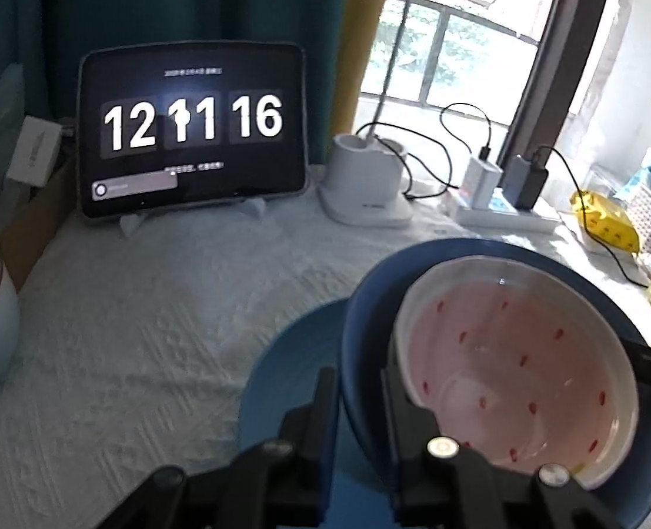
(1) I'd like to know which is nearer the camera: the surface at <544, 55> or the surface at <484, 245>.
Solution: The surface at <484, 245> is the nearer one.
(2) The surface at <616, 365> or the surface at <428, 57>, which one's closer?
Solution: The surface at <616, 365> is nearer the lens.
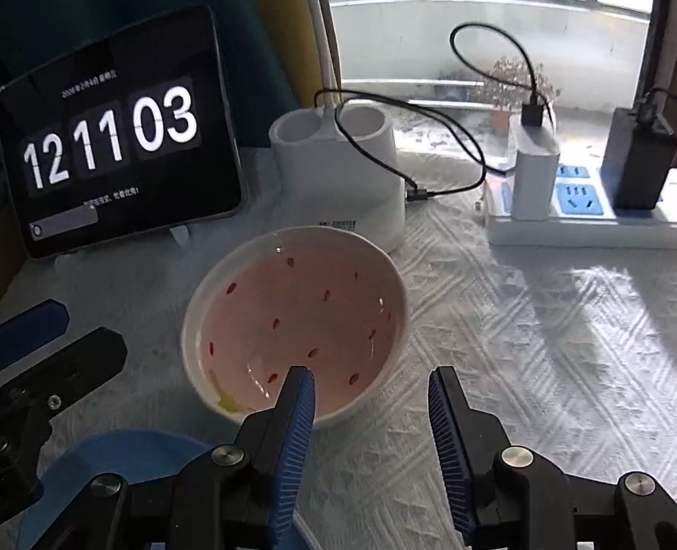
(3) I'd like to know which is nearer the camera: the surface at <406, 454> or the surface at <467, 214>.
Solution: The surface at <406, 454> is the nearer one.
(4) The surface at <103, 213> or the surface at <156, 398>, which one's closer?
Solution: The surface at <156, 398> is nearer the lens.
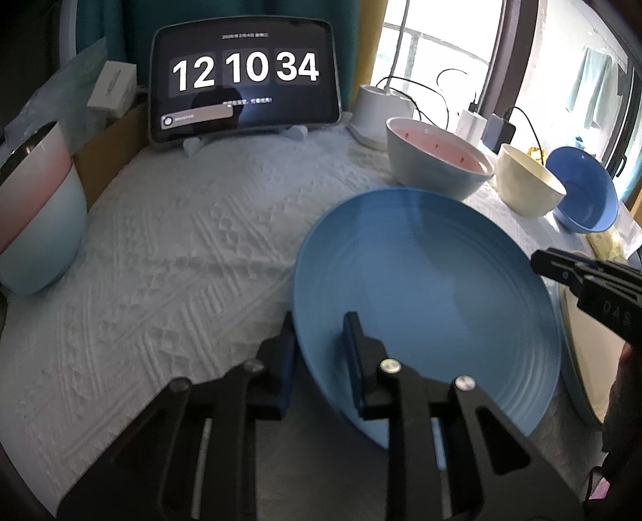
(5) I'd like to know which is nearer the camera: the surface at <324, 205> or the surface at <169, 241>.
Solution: The surface at <169, 241> is the nearer one.
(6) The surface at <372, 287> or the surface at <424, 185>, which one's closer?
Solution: The surface at <372, 287> is nearer the lens.
